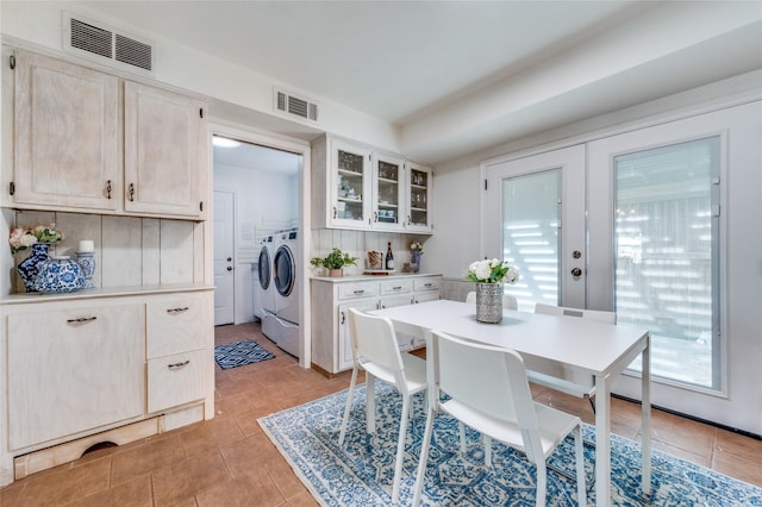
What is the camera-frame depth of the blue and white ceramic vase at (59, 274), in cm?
167.5
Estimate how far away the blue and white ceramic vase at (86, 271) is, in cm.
183.9
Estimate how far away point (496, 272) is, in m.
1.61
